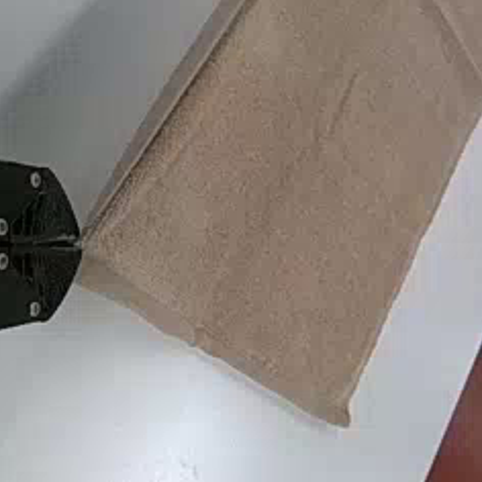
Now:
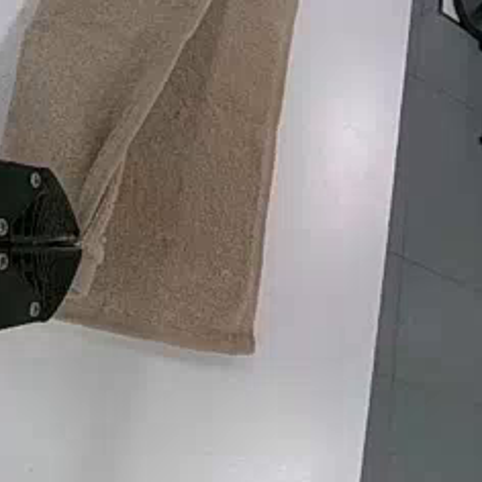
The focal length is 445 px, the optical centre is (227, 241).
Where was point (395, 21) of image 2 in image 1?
out of view
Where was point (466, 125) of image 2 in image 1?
hidden
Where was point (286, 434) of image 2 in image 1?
out of view
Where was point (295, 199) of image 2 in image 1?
[425, 335]
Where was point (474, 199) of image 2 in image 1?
hidden
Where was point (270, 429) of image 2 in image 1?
out of view
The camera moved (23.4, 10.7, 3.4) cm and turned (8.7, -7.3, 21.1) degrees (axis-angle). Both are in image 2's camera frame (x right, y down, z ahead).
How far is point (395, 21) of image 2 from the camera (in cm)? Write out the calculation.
Same point in image 1: out of view, so can't triangulate
Depth: about 49.0 cm
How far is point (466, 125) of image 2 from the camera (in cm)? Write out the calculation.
Same point in image 1: hidden, so can't triangulate
Depth: about 181.0 cm
